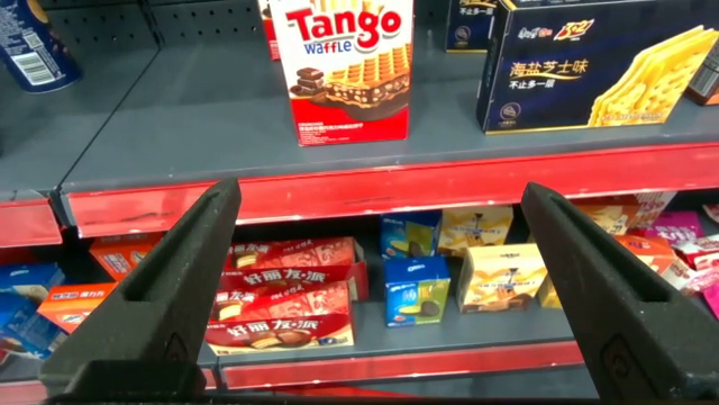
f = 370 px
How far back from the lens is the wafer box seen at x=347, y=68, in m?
0.26 m
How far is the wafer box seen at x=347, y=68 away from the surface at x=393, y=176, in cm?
9 cm
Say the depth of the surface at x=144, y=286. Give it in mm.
78 mm
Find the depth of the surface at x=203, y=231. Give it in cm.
9 cm
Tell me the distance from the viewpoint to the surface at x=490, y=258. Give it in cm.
51 cm
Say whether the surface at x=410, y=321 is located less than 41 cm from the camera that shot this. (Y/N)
N
